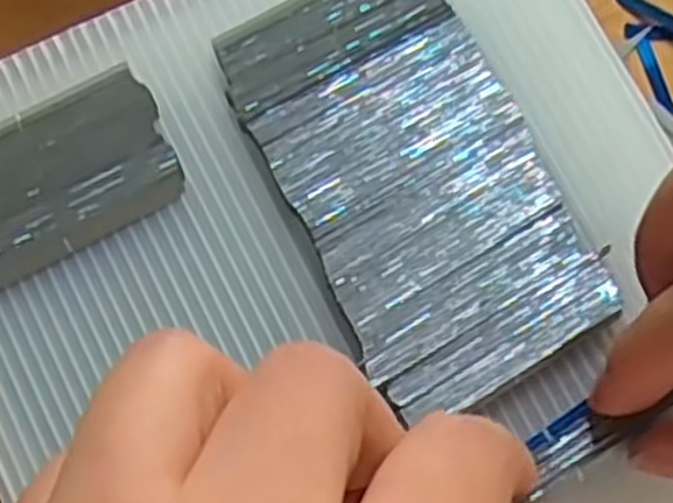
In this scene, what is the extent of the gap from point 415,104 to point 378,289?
0.04 metres

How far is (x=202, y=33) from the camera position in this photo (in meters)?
0.22

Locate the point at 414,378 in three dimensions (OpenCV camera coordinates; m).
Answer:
(0.016, 0.026, 0.202)

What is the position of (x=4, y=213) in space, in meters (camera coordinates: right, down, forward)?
(-0.070, -0.008, 0.202)

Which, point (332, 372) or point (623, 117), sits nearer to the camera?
point (332, 372)

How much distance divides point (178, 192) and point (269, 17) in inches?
1.75

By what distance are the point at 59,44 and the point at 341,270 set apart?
8.0 centimetres

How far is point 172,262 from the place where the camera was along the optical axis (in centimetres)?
20.7

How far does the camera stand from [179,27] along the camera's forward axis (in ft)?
0.72

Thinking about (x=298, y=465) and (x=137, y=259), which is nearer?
(x=298, y=465)

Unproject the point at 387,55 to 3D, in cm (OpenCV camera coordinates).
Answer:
(1.1, -4.3, 21.8)

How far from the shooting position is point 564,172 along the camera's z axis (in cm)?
22.2

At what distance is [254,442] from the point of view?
142 millimetres

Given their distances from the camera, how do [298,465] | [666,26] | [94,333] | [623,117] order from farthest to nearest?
[666,26] → [623,117] → [94,333] → [298,465]

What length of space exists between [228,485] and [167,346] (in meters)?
0.03

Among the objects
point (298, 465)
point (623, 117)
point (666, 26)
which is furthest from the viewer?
point (666, 26)

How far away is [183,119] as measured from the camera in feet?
0.70

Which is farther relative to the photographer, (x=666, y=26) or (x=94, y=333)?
(x=666, y=26)

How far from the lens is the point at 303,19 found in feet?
0.72

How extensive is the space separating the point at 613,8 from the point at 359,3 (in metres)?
0.11

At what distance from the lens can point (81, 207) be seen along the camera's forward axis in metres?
0.20

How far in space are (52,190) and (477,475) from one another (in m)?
0.11

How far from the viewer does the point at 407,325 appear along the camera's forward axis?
0.669ft
